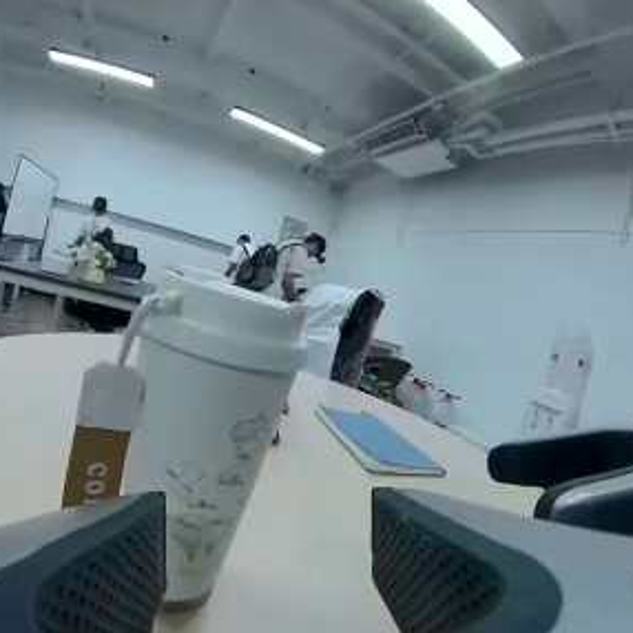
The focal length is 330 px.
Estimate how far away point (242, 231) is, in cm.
530.0
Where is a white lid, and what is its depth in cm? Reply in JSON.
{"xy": [220, 322], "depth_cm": 13.0}
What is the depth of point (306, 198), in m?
5.57
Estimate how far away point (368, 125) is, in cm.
406.8
